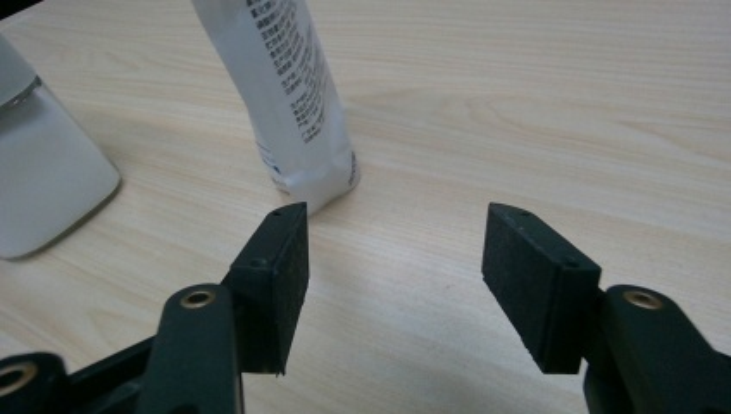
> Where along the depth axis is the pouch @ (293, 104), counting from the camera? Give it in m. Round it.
approx. 0.13 metres
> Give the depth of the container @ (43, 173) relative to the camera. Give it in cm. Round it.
approx. 18 centimetres
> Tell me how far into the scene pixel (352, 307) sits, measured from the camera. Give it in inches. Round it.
approx. 6 inches
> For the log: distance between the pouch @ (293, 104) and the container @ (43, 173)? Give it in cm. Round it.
approx. 14 centimetres
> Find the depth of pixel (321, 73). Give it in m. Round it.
approx. 0.15 metres
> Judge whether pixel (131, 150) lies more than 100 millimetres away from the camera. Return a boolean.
true
